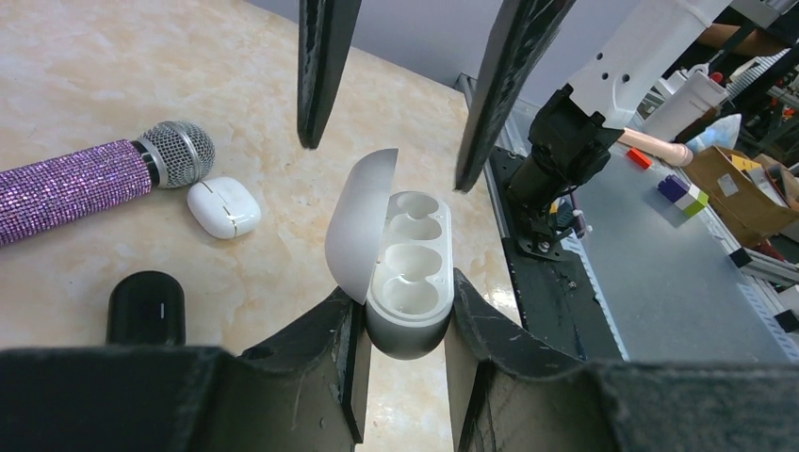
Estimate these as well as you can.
(1) narrower than 9 cm, the closed white case @ (224, 207)? Return JSON.
Solution: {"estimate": true}
(2) Give me the direct distance from the purple glitter microphone @ (94, 184) to the closed white case @ (224, 207). In cm, please. Return JSON.
Solution: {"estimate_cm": 8.0}
(3) I'd like the distance from the camera to the open white charging case @ (407, 282). In cm, please. Return JSON.
Solution: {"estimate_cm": 11.2}
(4) What is the direct line distance between the closed black case @ (146, 306) and the open white charging case @ (407, 282), in cm? Return JSON.
Solution: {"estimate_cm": 20.1}
